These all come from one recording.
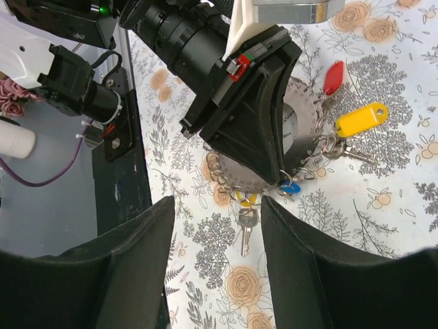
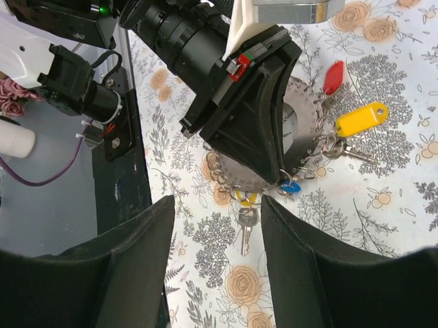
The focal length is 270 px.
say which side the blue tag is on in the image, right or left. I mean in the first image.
right
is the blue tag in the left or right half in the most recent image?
right
